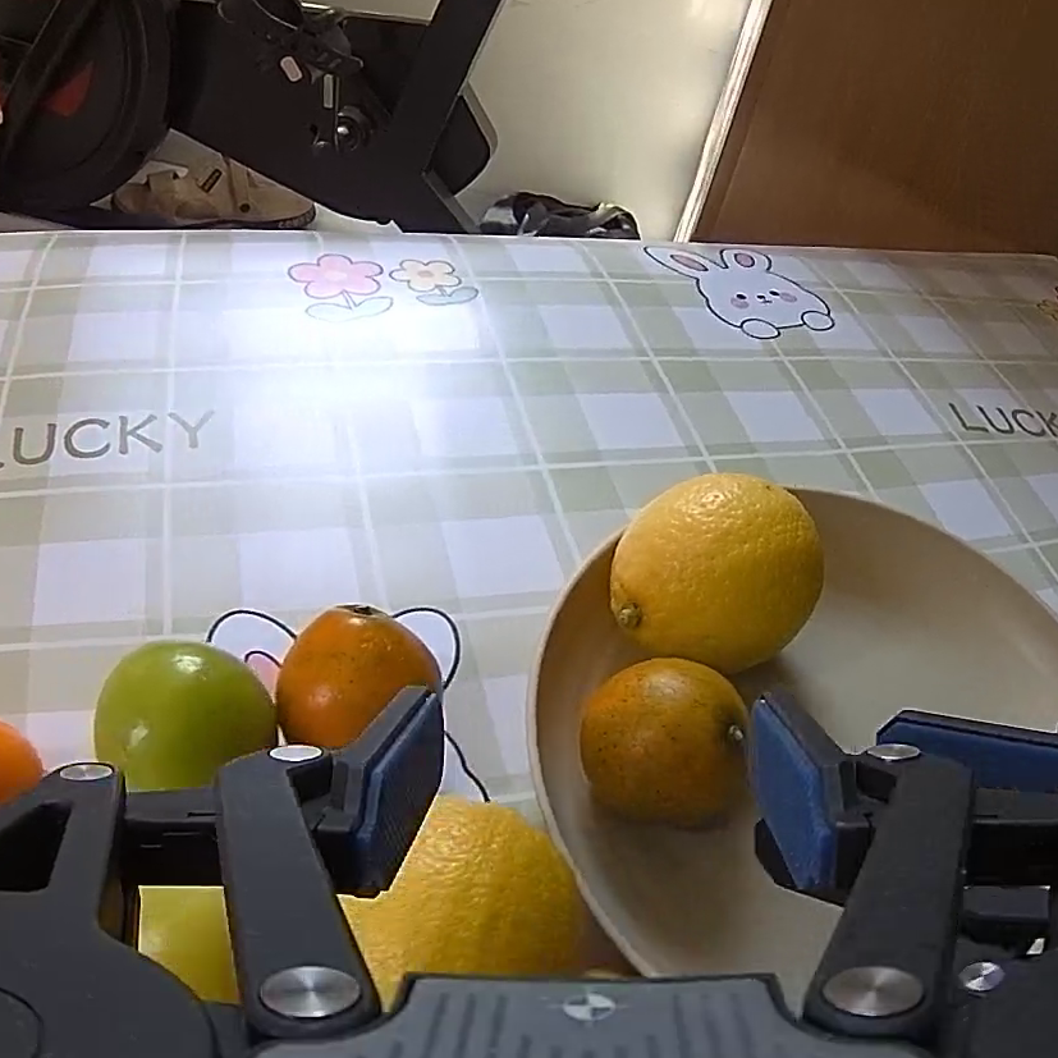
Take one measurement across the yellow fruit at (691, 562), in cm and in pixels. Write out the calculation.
Physical size: about 5.8 cm
Edges: (616, 545), (819, 593)
Size in the image = sqrt((819 - 616)^2 + (593 - 545)^2) = 209 px
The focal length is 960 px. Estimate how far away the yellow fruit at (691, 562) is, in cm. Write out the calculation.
Depth = focal length * physical size / size in the image = 960 * 5.8 / 209 = 26.6 cm
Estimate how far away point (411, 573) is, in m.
0.29
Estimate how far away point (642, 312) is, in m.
0.43
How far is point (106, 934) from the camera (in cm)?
6.2
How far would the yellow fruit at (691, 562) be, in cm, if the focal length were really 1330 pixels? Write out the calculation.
Depth = focal length * physical size / size in the image = 1330 * 5.8 / 209 = 36.9 cm
